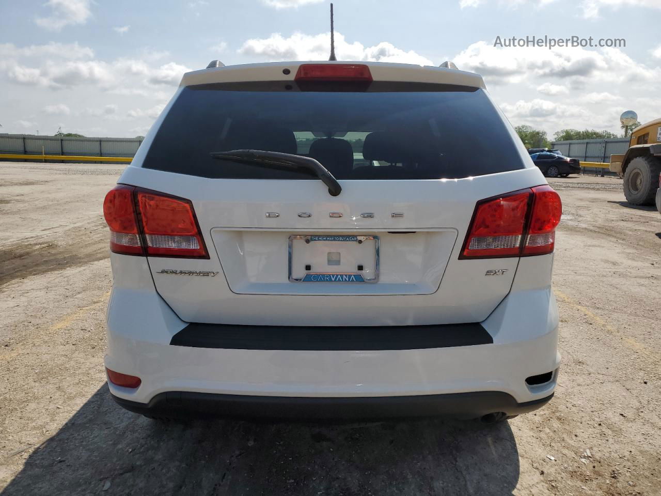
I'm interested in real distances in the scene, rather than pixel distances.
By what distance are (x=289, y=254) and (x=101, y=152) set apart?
5068 centimetres

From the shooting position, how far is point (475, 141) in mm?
2016

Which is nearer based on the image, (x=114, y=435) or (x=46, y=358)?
(x=114, y=435)

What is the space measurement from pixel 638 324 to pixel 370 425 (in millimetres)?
2943

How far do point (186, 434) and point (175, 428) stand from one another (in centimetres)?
10

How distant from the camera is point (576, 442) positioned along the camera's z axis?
8.16ft

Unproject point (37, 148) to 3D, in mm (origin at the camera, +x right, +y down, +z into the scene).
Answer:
(-27189, -9271, 44812)

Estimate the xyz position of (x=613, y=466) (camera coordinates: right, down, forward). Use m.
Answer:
(1.35, 1.04, 2.30)

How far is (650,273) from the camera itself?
19.3 feet

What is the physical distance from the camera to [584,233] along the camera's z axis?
8.65 meters

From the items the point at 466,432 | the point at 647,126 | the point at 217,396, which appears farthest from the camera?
the point at 647,126

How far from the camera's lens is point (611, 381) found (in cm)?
315

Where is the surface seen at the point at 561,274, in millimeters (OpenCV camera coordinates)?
(2798, 322, 5848)

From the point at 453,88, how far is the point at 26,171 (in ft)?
85.7

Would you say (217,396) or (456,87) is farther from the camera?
(456,87)

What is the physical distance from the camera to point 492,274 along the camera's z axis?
1.89 metres

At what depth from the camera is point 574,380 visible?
10.4 feet

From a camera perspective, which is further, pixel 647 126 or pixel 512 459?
pixel 647 126

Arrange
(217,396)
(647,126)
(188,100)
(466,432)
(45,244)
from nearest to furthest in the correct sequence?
(217,396)
(188,100)
(466,432)
(45,244)
(647,126)

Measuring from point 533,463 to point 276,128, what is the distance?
197 cm

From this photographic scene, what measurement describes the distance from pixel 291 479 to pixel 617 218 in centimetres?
1056

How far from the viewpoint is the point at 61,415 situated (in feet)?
8.77

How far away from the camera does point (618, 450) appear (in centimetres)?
242
